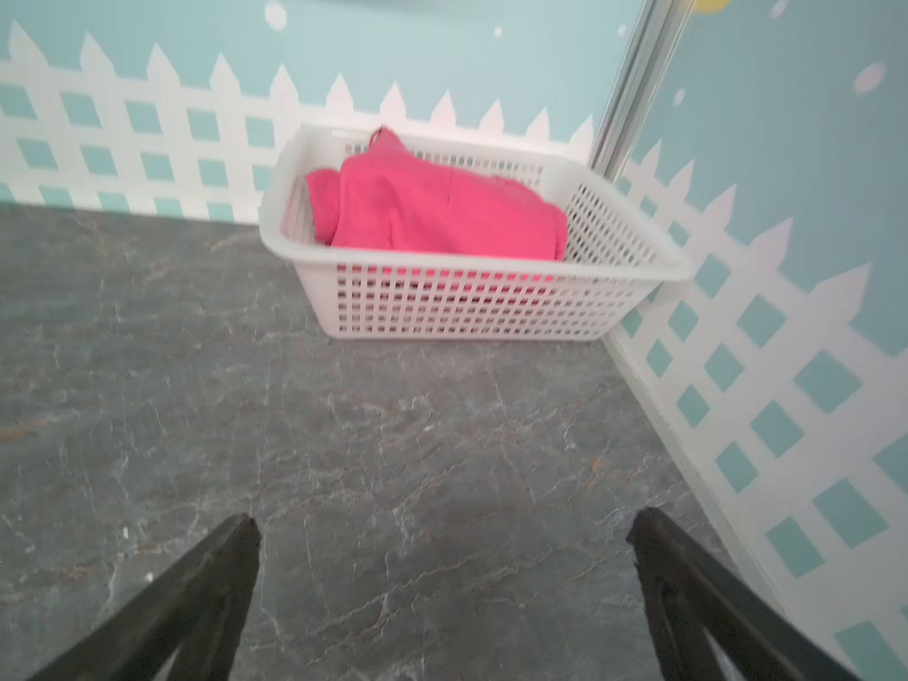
Input: Required end-effector translation to the garment near (398,202)? (in cm) Round it. Reply in plain English.
Output: For the jaws to reach the garment near (398,202), they need to travel 5 cm left, 3 cm up and 32 cm forward.
Input: Would the white basket near (378,294) remain out ahead of the end effector after it moves 50 cm forward? True or false?
Output: False.
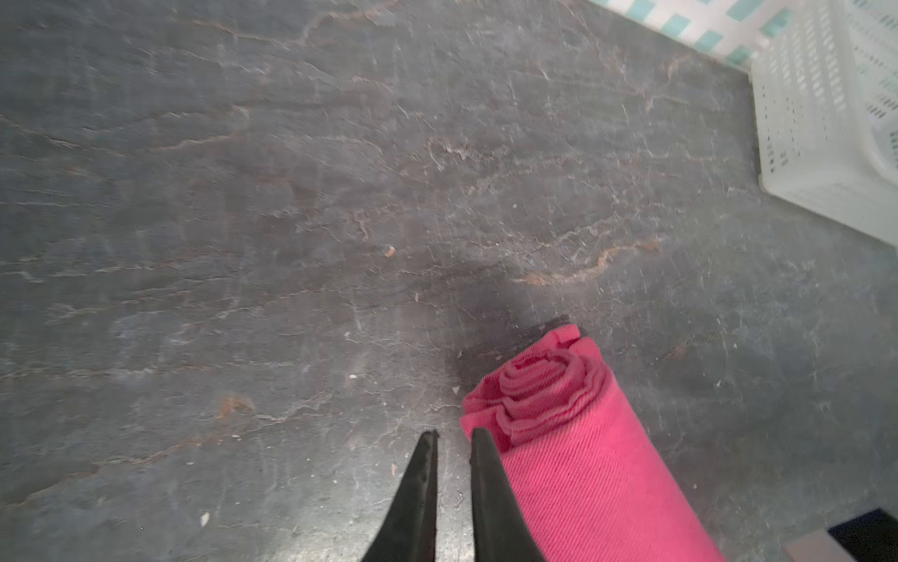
Input: Required end-effector translation to the cloth near (603,504)? (in cm) Round it. Reply in plain English.
Output: For the jaws to reach the cloth near (603,504), they need to travel 7 cm right, 8 cm down and 3 cm forward.
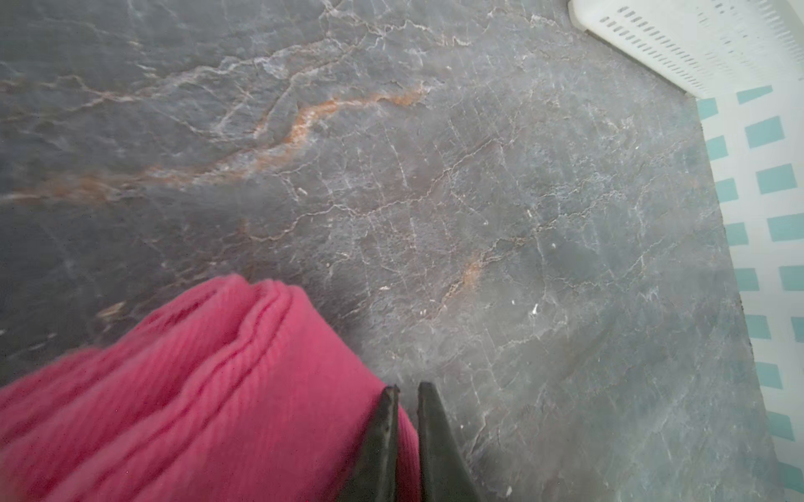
Input: Required end-effector translation to the white basket near (718,46)? (in cm) Round it. Reply in plain English.
Output: For the jaws to reach the white basket near (718,46), they need to travel 30 cm right, 12 cm up and 26 cm forward.
